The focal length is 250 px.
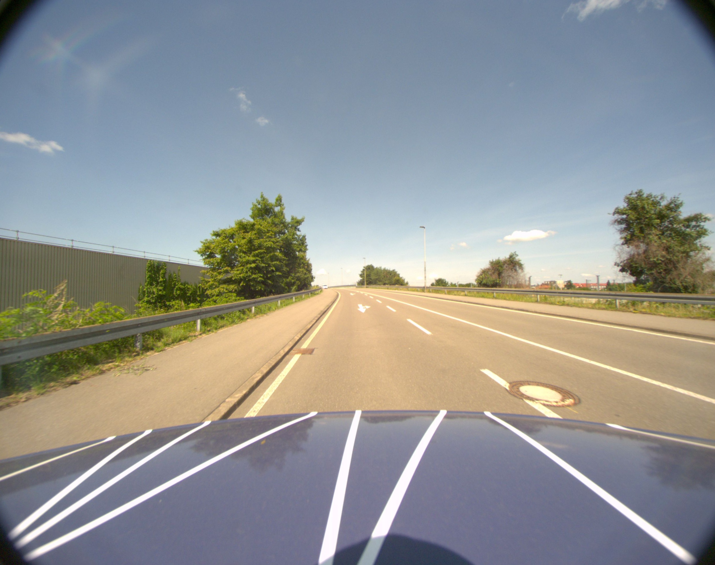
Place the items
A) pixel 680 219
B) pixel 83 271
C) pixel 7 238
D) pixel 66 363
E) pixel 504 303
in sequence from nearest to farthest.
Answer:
pixel 66 363
pixel 680 219
pixel 504 303
pixel 7 238
pixel 83 271

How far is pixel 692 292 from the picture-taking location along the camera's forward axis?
33.7ft

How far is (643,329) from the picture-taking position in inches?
277

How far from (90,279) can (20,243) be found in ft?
16.2

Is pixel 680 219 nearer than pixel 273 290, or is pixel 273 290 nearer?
pixel 680 219

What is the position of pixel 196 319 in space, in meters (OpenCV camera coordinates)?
(-4.48, 0.94, 6.91)

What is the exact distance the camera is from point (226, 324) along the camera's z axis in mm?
9103

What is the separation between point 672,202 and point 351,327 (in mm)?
14470

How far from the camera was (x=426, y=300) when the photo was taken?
2091cm

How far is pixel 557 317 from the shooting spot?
9634 mm

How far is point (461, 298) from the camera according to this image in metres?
20.3

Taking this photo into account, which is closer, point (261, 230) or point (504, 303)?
point (504, 303)

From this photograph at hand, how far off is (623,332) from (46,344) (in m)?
12.7

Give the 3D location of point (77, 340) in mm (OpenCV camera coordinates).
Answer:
(-4364, 858, 3898)

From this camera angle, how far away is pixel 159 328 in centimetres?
562

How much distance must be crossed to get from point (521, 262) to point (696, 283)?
491 inches

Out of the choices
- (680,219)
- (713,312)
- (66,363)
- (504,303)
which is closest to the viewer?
(66,363)

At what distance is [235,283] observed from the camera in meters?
18.5

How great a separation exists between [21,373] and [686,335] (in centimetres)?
1288

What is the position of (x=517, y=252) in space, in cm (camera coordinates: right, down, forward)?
(1398, -285, 2217)

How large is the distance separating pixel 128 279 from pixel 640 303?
3745 centimetres

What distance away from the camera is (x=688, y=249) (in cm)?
1019

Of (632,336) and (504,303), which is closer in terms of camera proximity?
(632,336)
